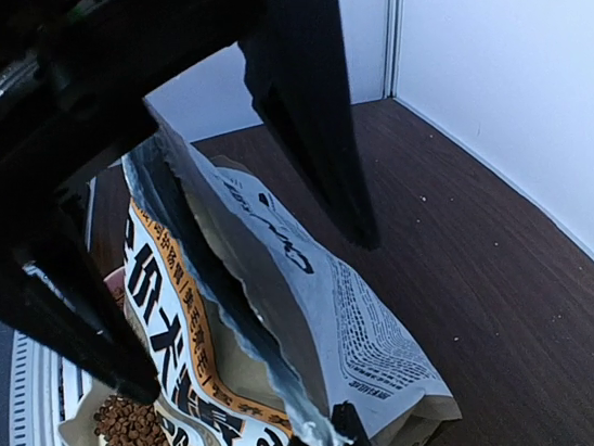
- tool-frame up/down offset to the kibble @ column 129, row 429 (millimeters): 198 down
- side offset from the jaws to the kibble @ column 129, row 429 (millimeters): 183 to the left
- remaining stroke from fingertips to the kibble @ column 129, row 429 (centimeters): 10.8
